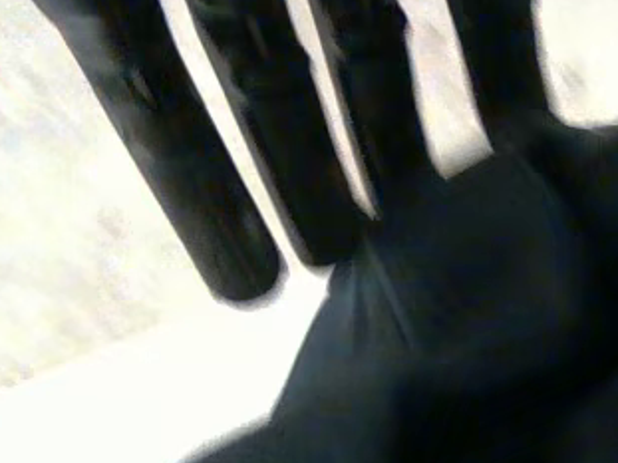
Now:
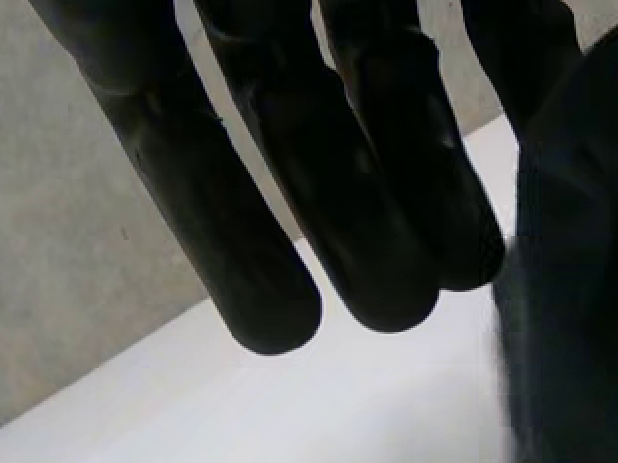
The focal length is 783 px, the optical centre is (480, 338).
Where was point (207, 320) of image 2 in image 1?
out of view
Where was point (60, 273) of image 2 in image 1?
out of view
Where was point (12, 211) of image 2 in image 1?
out of view
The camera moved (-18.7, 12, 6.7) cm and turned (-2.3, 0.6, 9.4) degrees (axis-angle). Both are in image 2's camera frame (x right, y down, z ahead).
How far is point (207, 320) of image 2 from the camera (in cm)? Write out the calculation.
In image 1: out of view, so can't triangulate
Depth ~ 53.0 cm
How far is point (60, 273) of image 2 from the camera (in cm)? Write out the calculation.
In image 1: out of view, so can't triangulate
Depth ~ 53.9 cm
